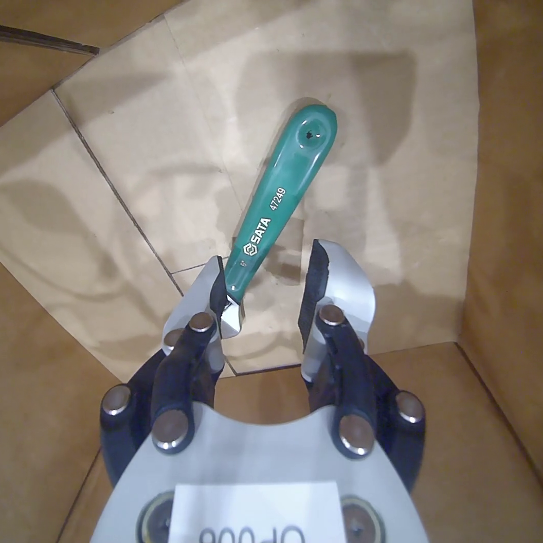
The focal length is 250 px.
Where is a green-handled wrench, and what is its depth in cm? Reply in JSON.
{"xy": [304, 144], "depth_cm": 9.6}
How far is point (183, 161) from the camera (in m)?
0.115
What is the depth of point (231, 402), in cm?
19.3
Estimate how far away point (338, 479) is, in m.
0.049
